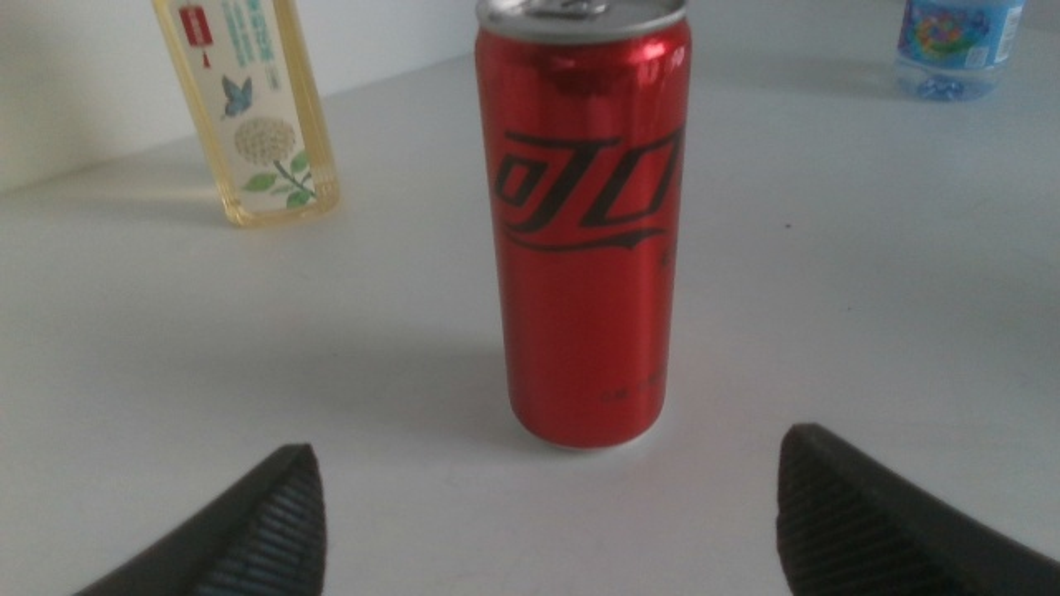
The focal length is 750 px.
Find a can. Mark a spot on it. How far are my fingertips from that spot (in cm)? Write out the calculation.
Where the fingertips would meet: at (561, 482), depth ≈ 11.9 cm
Can: at (583, 216), depth ≈ 20.0 cm
Forward = object depth - fingertip depth = 20.0 - 11.9 = 8.1 cm
Right of the fingertips ≈ 0.9 cm
Down from the fingertips ≈ -5.2 cm
Straight-line distance = sqrt(forward^2 + right^2 + down^2) = sqrt(8.1^2 + 0.9^2 + (-5.2)^2) = 9.7 cm
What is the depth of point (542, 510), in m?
0.241
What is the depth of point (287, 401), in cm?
28.9
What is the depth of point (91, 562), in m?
0.234
